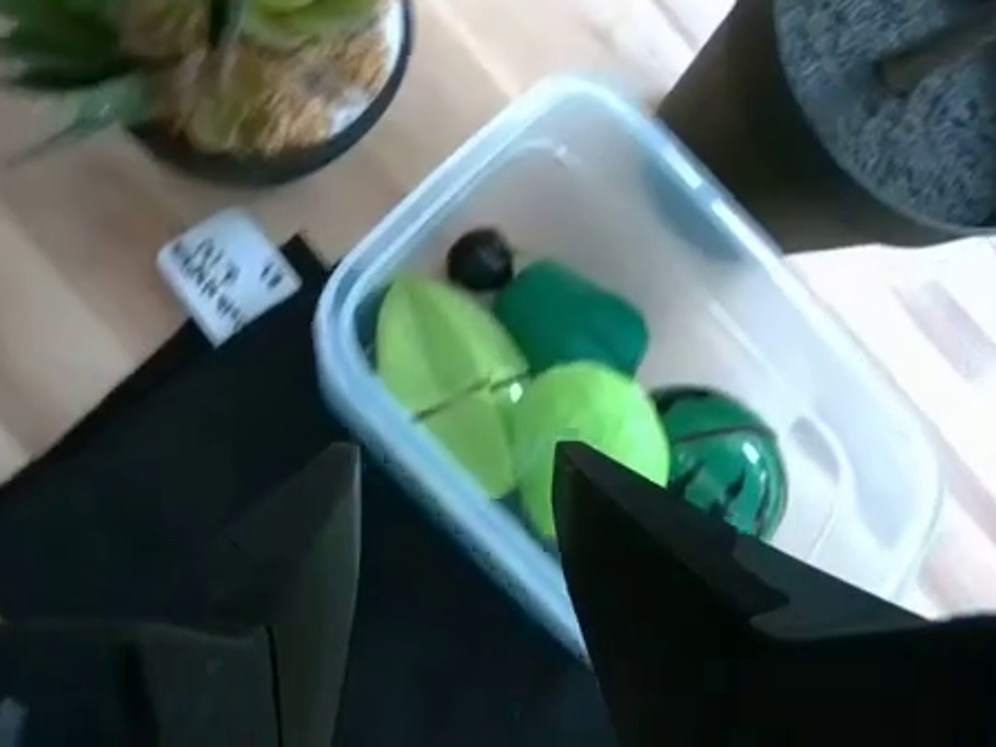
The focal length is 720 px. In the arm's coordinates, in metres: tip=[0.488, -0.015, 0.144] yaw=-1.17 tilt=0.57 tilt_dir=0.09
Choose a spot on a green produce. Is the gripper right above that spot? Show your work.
Green produce: at (584, 404)
Going straight down, the gripper lands at: (395, 473)
Error right in the picture ≈ 0.053 m
Error up in the picture ≈ 0.019 m
Picture right, in the arm's axes = (cos(yaw), sin(yaw)) = (cos(-1.17), sin(-1.17)) = (0.390, -0.921)
Picture up, in the arm's axes = (-sin(yaw), cos(yaw)) = (0.921, 0.390)
Move = error right * picture right + error up * picture up = 0.053 * (0.390, -0.921) + 0.019 * (0.921, 0.390) = (0.038, -0.041) m
New position = tip + move = (0.488, -0.015) + (0.038, -0.041) = (0.526, -0.056) m
Distance to move = sqrt(0.038^2 + (-0.041)^2) = 0.056 m
Lined up (within 0.02 m)? 0.056 >= 0.02, so no
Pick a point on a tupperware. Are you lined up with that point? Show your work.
Tupperware: at (573, 174)
Going straight down, the gripper lands at: (395, 473)
Error right in the picture ≈ 0.064 m
Error up in the picture ≈ 0.095 m
Picture right, in the arm's axes = (cos(yaw), sin(yaw)) = (cos(-1.17), sin(-1.17)) = (0.390, -0.921)
Picture up, in the arm's axes = (-sin(yaw), cos(yaw)) = (0.921, 0.390)
Move = error right * picture right + error up * picture up = 0.064 * (0.390, -0.921) + 0.095 * (0.921, 0.390) = (0.112, -0.022) m
New position = tip + move = (0.488, -0.015) + (0.112, -0.022) = (0.600, -0.037) m
Distance to move = sqrt(0.112^2 + (-0.022)^2) = 0.114 m
Lined up (within 0.02 m)? 0.114 >= 0.02, so no
